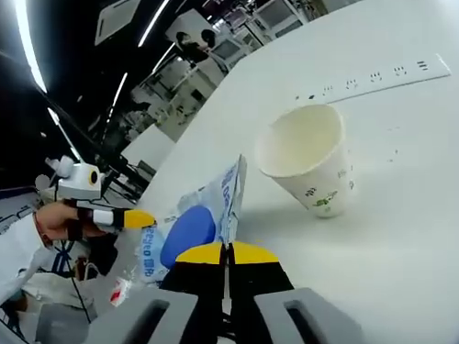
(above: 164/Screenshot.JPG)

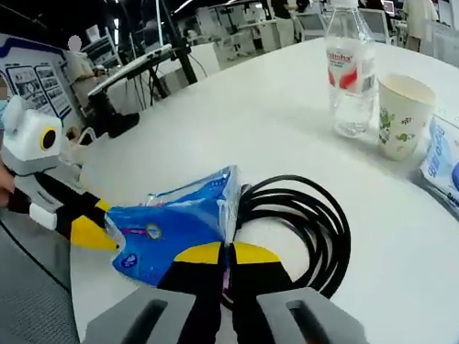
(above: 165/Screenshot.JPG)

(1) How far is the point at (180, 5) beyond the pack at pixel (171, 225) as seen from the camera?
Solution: Approximately 329.8 cm
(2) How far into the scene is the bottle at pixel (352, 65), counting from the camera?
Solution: Approximately 14.4 cm
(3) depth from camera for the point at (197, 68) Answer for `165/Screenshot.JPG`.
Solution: Approximately 178.1 cm
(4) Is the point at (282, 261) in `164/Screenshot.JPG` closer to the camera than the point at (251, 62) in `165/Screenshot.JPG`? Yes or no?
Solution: Yes
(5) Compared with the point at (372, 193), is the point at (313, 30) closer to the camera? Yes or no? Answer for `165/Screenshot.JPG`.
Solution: No
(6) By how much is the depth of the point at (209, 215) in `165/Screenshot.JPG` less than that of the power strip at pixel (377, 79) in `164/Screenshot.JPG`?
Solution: 6.1 cm
